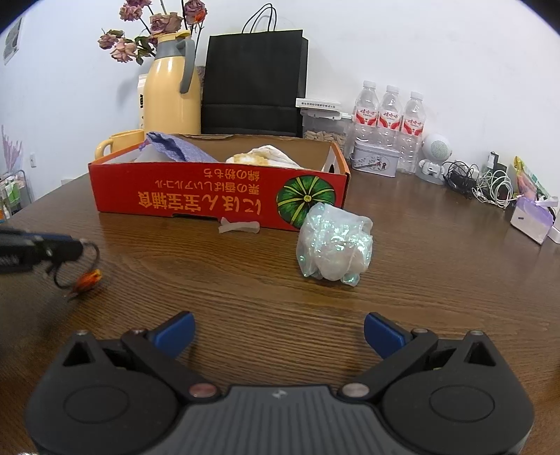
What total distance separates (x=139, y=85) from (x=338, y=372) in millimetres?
748

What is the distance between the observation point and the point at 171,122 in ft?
1.571

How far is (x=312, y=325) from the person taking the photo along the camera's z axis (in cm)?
17.5

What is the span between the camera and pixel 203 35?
21.61 inches

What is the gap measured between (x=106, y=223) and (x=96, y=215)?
0.039m

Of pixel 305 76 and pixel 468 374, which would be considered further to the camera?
pixel 305 76

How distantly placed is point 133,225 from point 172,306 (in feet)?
0.506

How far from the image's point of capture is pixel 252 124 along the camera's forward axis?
0.579m

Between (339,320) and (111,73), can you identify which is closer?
(339,320)

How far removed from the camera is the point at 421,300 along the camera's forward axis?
0.661 ft

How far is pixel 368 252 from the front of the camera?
18.2 centimetres

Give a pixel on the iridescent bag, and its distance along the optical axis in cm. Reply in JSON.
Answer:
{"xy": [334, 247], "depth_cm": 18.2}

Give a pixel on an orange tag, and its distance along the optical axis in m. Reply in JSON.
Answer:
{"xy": [89, 279], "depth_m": 0.177}

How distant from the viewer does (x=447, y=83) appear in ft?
1.589

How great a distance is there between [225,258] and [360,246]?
4.73 inches

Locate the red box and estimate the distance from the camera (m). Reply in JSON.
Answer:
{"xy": [217, 196], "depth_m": 0.267}

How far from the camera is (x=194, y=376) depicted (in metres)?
0.061

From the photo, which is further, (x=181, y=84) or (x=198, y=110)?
(x=198, y=110)

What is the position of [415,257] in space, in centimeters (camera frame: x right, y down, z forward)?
(14.9, 0.6, 26.0)

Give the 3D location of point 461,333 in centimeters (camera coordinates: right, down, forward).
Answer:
(14.9, 6.6, 16.8)
